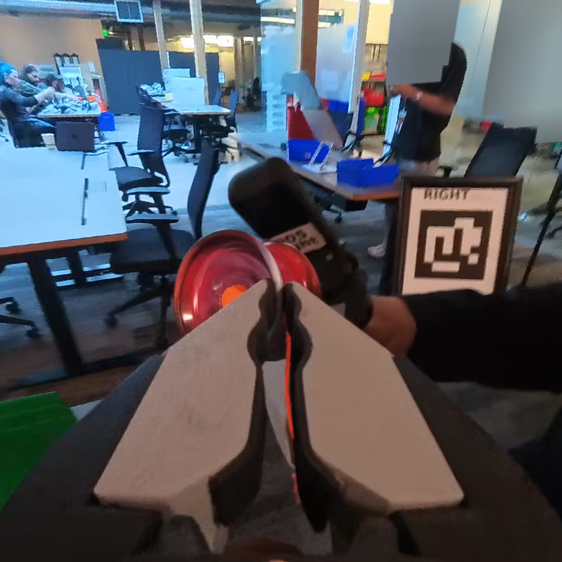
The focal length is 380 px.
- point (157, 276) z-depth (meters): 2.51
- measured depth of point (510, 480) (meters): 0.06
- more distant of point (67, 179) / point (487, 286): point (67, 179)
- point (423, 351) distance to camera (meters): 0.33
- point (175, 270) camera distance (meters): 2.05
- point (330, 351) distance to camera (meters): 0.10
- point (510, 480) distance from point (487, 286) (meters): 0.89
